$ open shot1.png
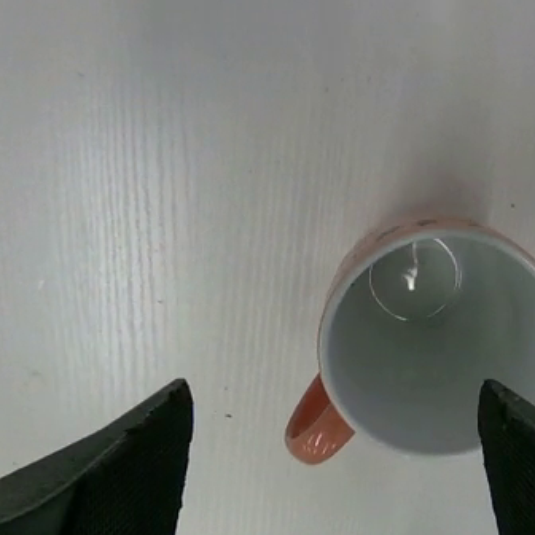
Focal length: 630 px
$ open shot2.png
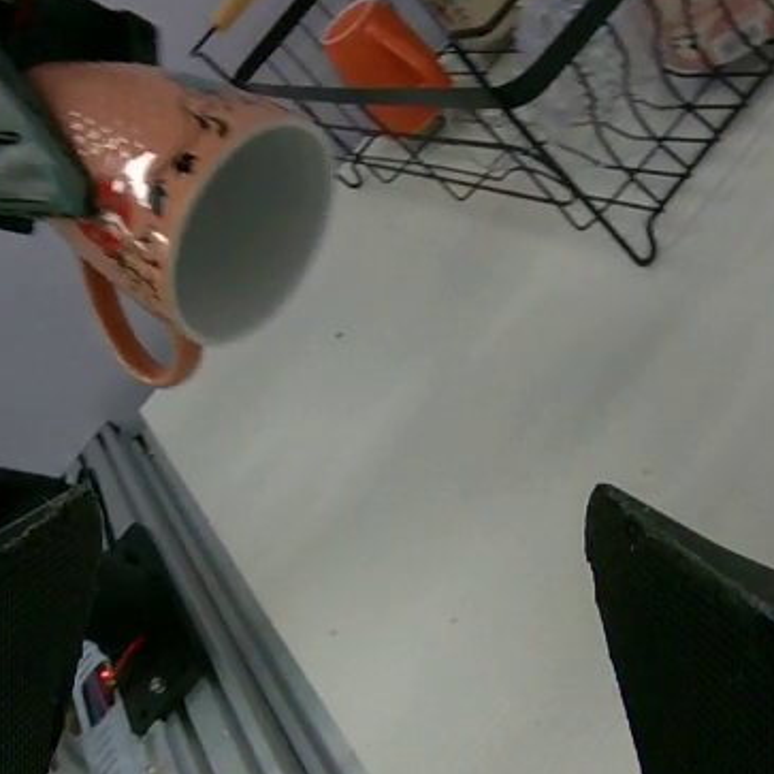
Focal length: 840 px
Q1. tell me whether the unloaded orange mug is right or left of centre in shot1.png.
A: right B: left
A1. A: right

